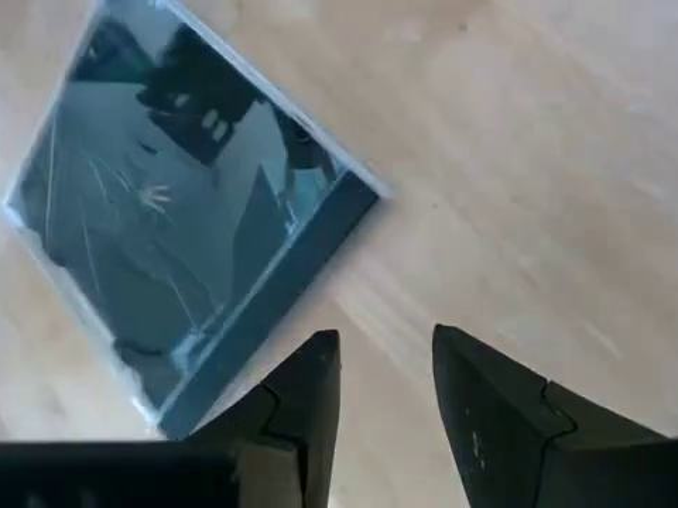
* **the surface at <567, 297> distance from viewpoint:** 12 cm.
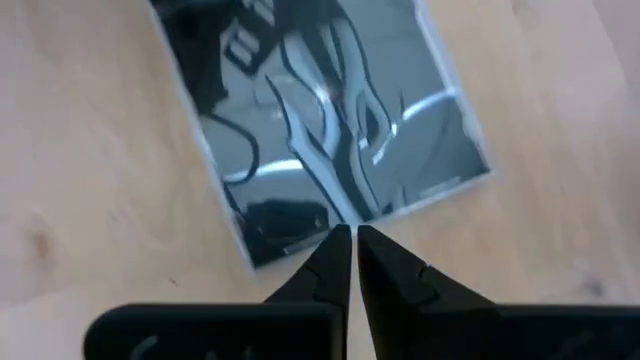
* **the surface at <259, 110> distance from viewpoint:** 16 cm.
